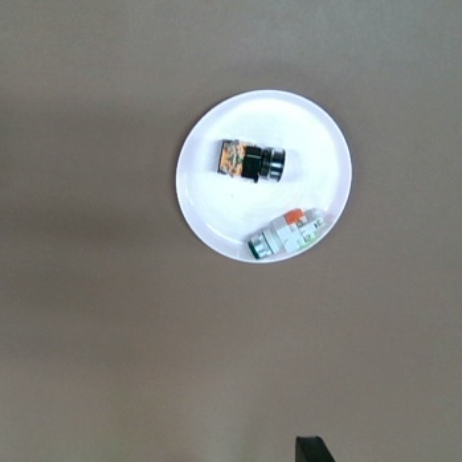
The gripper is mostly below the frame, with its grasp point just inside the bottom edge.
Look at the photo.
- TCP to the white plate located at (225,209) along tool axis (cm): 41.6
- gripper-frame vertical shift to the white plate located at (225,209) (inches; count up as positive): 2.7
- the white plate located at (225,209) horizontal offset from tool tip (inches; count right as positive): 2.7
